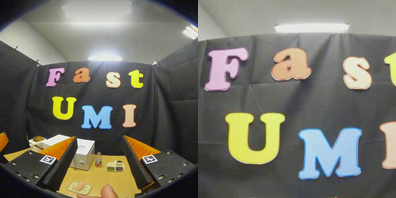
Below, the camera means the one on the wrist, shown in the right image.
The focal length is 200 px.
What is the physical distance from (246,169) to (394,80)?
1160 millimetres

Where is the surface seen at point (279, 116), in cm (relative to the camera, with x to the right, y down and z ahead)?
(-10.6, 12.0, 115.9)

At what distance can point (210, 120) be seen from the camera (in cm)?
113.5

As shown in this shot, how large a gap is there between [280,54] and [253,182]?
0.951 m

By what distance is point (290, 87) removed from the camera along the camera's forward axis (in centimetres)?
123.0

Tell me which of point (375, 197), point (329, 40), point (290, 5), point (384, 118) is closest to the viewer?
point (375, 197)

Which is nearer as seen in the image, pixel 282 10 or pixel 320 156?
pixel 320 156

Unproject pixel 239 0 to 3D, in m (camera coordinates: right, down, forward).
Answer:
(-0.816, -1.690, 2.524)

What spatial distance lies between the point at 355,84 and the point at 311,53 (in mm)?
370

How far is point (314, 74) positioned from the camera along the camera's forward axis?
125.9cm

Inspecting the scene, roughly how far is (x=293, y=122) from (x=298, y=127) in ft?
0.165

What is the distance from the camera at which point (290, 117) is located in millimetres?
1168

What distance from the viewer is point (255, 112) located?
3.844 feet

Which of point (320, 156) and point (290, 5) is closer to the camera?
point (320, 156)

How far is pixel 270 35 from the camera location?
1.377 metres

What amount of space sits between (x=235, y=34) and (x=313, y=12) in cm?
157.8

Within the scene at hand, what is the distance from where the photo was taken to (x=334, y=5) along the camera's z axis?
8.393 ft

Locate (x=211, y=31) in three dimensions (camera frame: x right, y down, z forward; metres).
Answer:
(-1.357, -1.282, 2.809)

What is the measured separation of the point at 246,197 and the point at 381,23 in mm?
3173

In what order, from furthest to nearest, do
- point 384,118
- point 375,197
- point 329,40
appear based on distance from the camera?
1. point 329,40
2. point 384,118
3. point 375,197

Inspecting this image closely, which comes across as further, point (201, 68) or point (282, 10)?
point (282, 10)

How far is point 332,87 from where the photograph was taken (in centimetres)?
122.9

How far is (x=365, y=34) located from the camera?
1.377 metres
